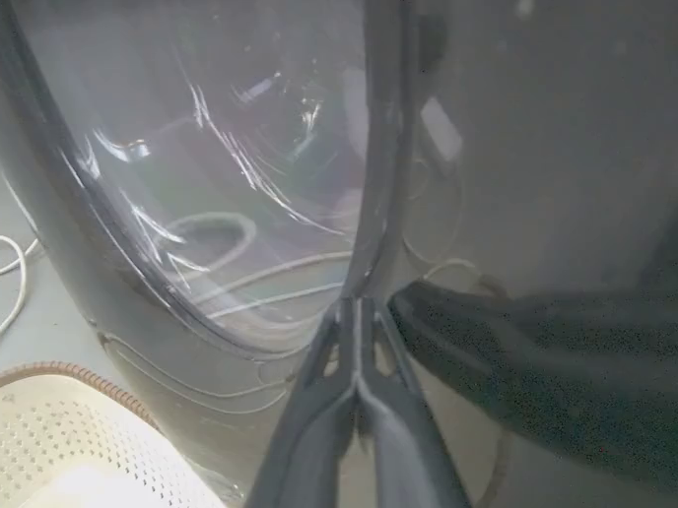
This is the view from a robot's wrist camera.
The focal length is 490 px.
- How far is the surface at x=43, y=279 from the surface at x=102, y=483?
- Somewhere around 14.8 inches.
- the depth at the surface at x=88, y=381?
- Looks like 17.3 inches.
- From the surface at x=11, y=301, how far is the surface at x=52, y=301?
- About 2.4 inches, straight-line.
- The surface at x=43, y=279 nearer to the lens than the surface at x=182, y=503? Yes or no?
- no
- the depth at the surface at x=11, y=301?
- The camera is 28.0 inches from the surface at x=11, y=301.
